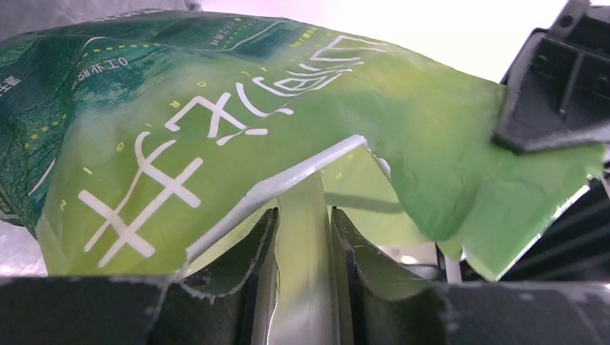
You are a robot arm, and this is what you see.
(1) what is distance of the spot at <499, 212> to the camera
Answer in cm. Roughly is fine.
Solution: Depth: 12 cm.
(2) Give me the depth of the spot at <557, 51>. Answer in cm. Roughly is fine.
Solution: Depth: 17 cm.
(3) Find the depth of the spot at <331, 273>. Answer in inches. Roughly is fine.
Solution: The depth is 5 in.
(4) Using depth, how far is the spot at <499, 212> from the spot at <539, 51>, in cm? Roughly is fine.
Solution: Roughly 10 cm in a straight line.
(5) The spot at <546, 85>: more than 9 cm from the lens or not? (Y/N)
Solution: Y
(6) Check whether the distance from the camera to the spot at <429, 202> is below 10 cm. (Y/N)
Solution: N
